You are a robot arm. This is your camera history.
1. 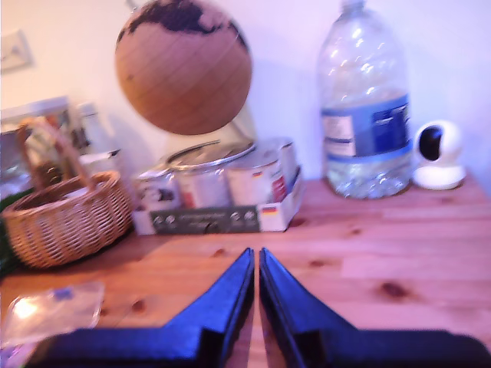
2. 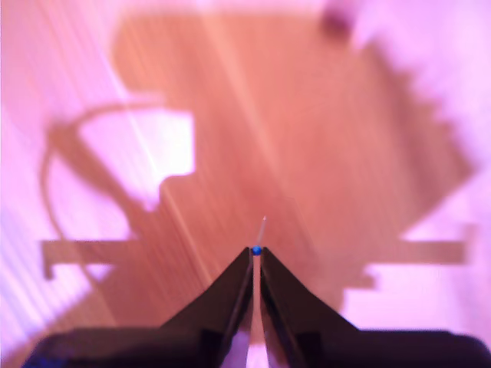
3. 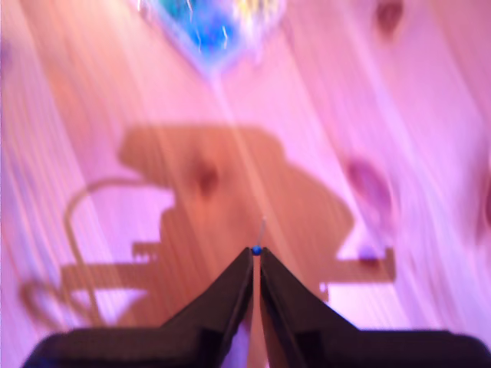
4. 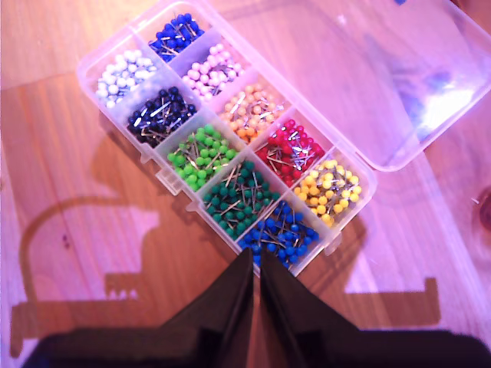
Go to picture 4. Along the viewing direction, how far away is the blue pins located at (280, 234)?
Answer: about 14.8 centimetres
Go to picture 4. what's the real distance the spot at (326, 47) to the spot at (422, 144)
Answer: about 6.8 centimetres
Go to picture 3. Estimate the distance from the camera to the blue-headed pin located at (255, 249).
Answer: about 12.8 centimetres
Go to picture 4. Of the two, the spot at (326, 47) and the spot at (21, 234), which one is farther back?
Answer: the spot at (326, 47)
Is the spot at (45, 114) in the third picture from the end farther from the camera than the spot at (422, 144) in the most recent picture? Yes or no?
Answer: no
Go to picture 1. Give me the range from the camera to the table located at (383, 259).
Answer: about 45.5 centimetres
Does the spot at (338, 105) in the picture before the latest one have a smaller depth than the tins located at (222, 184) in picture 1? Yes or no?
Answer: yes
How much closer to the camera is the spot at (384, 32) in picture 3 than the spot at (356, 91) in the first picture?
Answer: 35.9 centimetres
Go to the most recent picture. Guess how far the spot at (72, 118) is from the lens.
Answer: about 16.2 centimetres
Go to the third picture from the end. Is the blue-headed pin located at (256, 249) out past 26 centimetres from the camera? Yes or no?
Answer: no
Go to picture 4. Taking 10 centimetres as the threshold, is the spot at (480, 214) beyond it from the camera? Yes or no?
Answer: yes
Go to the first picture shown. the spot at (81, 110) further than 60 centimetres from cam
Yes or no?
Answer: yes
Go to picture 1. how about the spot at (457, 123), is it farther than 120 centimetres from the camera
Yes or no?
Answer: no
